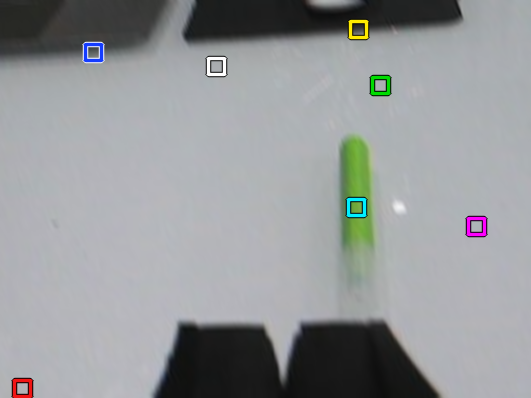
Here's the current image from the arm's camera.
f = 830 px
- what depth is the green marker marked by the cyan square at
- 15.8 in
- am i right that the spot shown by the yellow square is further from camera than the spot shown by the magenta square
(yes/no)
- Yes
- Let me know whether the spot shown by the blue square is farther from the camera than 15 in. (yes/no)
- Yes
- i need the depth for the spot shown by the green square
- 20.9 in
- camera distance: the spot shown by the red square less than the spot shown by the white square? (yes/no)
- Yes
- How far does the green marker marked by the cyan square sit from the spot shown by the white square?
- 8.5 in
